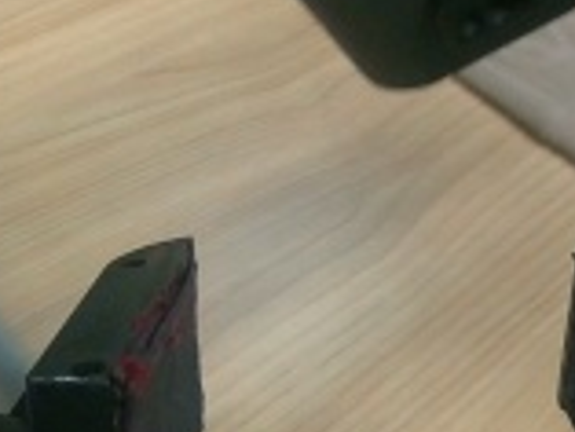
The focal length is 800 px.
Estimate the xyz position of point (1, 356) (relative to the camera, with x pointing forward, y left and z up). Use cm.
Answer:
(14.6, 5.2, -2.6)

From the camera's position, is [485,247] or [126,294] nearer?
[126,294]

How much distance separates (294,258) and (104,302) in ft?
0.635

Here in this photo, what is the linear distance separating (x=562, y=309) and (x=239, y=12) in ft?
0.600

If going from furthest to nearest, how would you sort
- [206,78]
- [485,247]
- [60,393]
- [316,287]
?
[206,78] → [485,247] → [316,287] → [60,393]

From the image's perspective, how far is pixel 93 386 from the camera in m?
0.070

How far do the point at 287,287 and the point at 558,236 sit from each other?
0.113m

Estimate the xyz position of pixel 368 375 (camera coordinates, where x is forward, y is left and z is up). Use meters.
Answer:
(0.256, -0.026, -0.052)

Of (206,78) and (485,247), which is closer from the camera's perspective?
(485,247)

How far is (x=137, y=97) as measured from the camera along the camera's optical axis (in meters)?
0.311

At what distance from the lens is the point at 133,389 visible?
72mm

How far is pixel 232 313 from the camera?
0.261 metres

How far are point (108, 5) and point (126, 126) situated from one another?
67 mm

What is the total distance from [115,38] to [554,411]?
220 mm

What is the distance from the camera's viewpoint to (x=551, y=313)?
0.933 feet

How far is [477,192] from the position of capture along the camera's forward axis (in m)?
0.314

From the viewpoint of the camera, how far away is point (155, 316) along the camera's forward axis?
0.084m

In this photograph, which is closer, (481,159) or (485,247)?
(485,247)

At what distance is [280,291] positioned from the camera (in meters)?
0.270

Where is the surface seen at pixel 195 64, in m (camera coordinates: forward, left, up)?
(0.328, 0.037, 0.061)

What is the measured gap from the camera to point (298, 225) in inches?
11.35

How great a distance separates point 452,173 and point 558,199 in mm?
45

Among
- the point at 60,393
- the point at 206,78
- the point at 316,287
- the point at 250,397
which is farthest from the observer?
the point at 206,78
